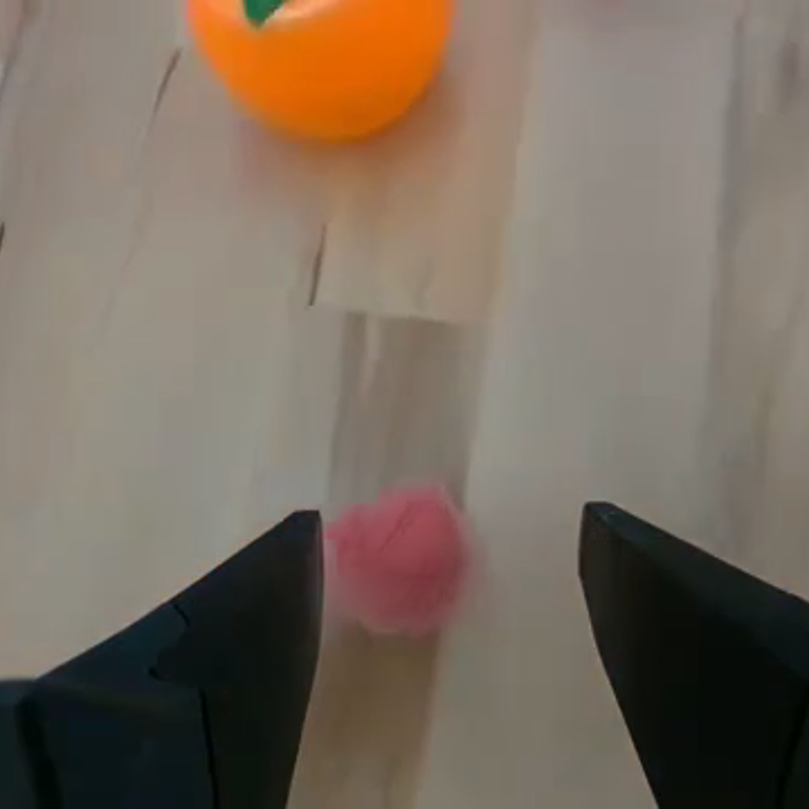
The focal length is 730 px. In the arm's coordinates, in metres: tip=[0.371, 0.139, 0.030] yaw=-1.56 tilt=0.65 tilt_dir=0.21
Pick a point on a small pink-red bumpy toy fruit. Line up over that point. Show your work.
Small pink-red bumpy toy fruit: at (401, 538)
Where the gripper would land: (458, 557)
Offset right in the image ≈ -0.011 m
Offset up in the image ≈ 0.004 m
Image right, in the arm's axes = (cos(yaw), sin(yaw)) = (cos(-1.56), sin(-1.56)) = (0.011, -1.000)
Image up, in the arm's axes = (-sin(yaw), cos(yaw)) = (1.000, 0.011)
Move = offset right × image right + offset up × image up = -0.011 × (0.011, -1.000) + 0.004 × (1.000, 0.011) = (0.004, 0.011) m
Goal = tip + move = (0.371, 0.139) + (0.004, 0.011) = (0.375, 0.150) m
Distance to move = √(0.004² + 0.011²) = 0.012 m
Lined up already (within 0.02 m)? 0.012 < 0.02, so yes
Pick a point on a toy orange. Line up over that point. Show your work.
Toy orange: at (324, 64)
Where the gripper would land: (458, 557)
Offset right in the image ≈ -0.020 m
Offset up in the image ≈ 0.086 m
Image right, in the arm's axes = (cos(yaw), sin(yaw)) = (cos(-1.56), sin(-1.56)) = (0.011, -1.000)
Image up, in the arm's axes = (-sin(yaw), cos(yaw)) = (1.000, 0.011)
Move = offset right × image right + offset up × image up = -0.020 × (0.011, -1.000) + 0.086 × (1.000, 0.011) = (0.086, 0.021) m
Goal = tip + move = (0.371, 0.139) + (0.086, 0.021) = (0.457, 0.160) m
Distance to move = √(0.086² + 0.021²) = 0.089 m
Lined up already (within 0.02 m)? 0.089 ≥ 0.02, so no
